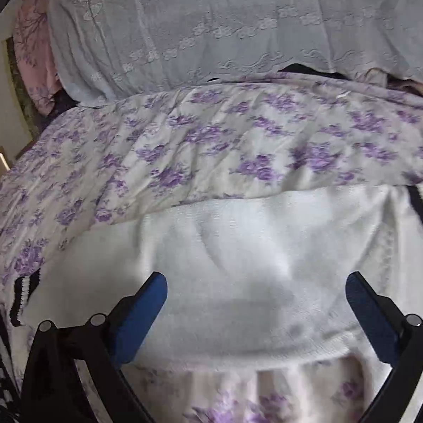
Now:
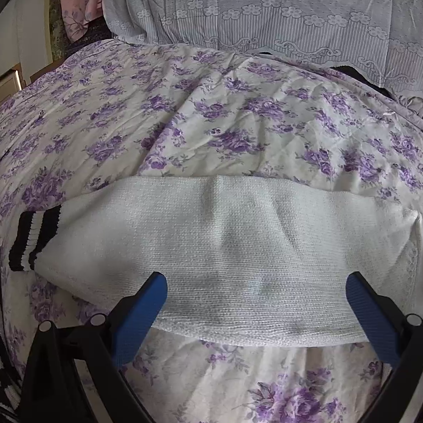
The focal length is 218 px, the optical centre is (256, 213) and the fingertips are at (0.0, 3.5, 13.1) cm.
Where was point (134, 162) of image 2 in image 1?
[89, 219]
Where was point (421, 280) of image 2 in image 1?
[405, 265]
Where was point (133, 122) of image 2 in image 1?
[90, 184]
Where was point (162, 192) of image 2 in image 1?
[104, 241]
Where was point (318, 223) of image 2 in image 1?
[250, 235]
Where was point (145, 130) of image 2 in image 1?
[98, 189]
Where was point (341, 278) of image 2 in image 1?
[286, 291]
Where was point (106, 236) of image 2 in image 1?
[68, 287]
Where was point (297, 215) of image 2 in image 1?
[221, 232]
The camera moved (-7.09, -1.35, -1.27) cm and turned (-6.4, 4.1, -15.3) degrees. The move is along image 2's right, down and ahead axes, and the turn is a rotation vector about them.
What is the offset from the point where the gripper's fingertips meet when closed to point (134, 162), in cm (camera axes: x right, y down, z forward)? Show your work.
In image 1: (89, 219)
Lens distortion: too large to triangulate
Depth by eye ≈ 18.7 cm
Right of the camera ≈ -12.0 cm
Down from the camera ≈ -5.1 cm
Offset = (right, down, depth) − fingertips = (-12.0, -5.1, 18.7) − (0.0, 3.5, 13.1) = (-12.0, -8.6, 5.6) cm
Between the fingers? no
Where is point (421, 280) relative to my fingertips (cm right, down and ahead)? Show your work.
In image 1: (405, 265)
Lens distortion: too large to triangulate
Depth by eye ≈ 16.4 cm
Right of the camera ≈ 16.6 cm
Down from the camera ≈ 6.7 cm
Offset = (right, down, depth) − fingertips = (16.6, 6.7, 16.4) − (0.0, 3.5, 13.1) = (16.6, 3.2, 3.3) cm
Between the fingers? no
